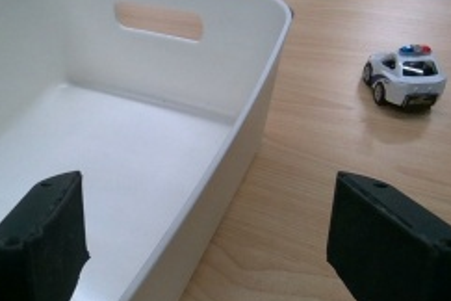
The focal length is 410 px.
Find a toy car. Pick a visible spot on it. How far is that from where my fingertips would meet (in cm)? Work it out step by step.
Where the fingertips would meet: pixel (203, 199), depth ≈ 11.2 cm
Toy car: pixel (403, 78), depth ≈ 28.0 cm
Forward = object depth − fingertip depth = 28.0 − 11.2 = 16.8 cm
Right of the fingertips ≈ 15.3 cm
Down from the fingertips ≈ -7.4 cm
Straight-line distance = √(forward² + right² + down²) = √(16.8² + 15.3² + (-7.4)²) = 23.9 cm
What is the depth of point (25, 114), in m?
0.324
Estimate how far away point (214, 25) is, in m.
0.268
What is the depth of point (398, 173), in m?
0.258
